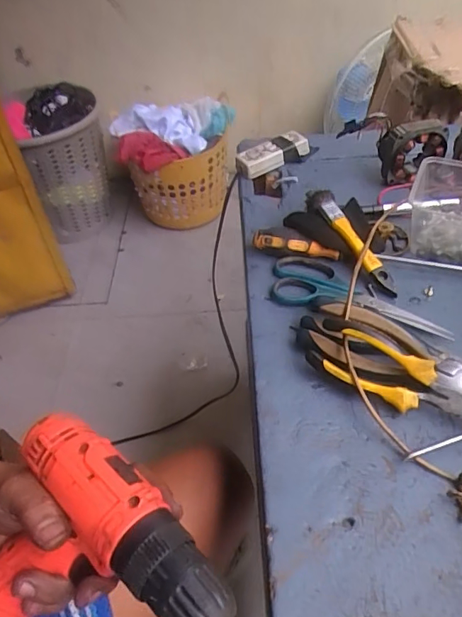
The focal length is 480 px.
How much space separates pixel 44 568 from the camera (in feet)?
1.069

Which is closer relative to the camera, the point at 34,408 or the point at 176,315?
the point at 34,408

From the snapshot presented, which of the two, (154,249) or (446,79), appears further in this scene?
(154,249)

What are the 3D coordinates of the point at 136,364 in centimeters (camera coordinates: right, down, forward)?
(-26.5, 15.8, 136.0)

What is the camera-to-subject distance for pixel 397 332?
454 millimetres

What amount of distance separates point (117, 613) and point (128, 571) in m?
0.199

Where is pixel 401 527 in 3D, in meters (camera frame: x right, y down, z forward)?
(0.130, 0.166, 0.369)

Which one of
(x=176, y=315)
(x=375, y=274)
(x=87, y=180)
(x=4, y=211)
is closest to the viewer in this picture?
(x=375, y=274)

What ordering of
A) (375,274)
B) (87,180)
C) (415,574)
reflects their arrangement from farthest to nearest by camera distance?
(87,180) → (375,274) → (415,574)

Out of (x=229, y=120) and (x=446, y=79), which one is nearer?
(x=446, y=79)

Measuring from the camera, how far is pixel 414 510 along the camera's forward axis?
377 millimetres

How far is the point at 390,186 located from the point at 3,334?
4.053 feet

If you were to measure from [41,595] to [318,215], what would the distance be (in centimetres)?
46.4

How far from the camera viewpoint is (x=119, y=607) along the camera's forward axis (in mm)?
437

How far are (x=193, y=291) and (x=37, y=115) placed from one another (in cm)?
84.8

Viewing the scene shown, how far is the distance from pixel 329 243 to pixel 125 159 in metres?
1.224

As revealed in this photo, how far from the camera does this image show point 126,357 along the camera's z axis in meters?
1.396

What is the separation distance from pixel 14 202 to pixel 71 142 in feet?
1.133

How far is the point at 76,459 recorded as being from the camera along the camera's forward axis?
12.71 inches

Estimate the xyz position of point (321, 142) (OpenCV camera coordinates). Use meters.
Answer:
(0.148, -0.271, 0.793)

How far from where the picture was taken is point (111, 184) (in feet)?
6.568

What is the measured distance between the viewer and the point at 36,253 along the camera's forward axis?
1417 millimetres

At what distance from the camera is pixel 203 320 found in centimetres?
146.3
